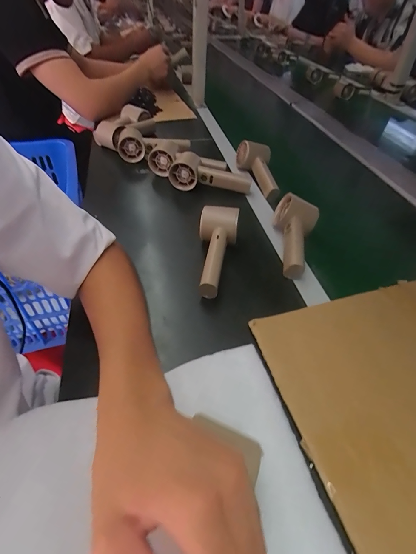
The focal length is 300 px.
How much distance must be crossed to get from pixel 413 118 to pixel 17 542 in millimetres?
1395

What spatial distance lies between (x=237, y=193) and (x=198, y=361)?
0.364m

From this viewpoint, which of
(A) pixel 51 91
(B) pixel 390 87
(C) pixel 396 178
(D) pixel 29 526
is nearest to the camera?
(D) pixel 29 526

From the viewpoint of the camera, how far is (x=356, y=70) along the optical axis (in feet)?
4.756

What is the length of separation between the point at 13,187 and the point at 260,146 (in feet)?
1.755

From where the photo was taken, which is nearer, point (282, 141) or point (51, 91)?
point (51, 91)

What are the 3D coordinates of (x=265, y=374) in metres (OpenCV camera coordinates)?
(0.061, 0.104, 0.316)

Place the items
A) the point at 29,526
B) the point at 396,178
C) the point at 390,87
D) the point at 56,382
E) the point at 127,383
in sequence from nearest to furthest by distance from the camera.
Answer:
the point at 127,383 → the point at 29,526 → the point at 56,382 → the point at 396,178 → the point at 390,87

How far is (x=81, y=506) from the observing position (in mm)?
251

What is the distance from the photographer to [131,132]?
66.8 centimetres

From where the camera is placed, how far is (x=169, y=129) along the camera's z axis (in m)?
0.925

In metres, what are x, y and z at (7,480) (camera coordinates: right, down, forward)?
(-0.170, 0.172, 0.251)

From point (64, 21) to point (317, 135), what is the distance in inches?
43.17

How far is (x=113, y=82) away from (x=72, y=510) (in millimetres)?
938

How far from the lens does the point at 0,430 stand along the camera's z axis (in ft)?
0.881

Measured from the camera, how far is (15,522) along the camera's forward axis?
0.236m

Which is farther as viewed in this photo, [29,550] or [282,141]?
[282,141]

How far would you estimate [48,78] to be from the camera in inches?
30.05

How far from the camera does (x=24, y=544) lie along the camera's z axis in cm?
22.9

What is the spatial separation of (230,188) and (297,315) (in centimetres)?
31.0

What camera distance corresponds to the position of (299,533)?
0.219 metres

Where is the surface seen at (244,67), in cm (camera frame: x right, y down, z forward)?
(18.4, -104.6, 147.9)
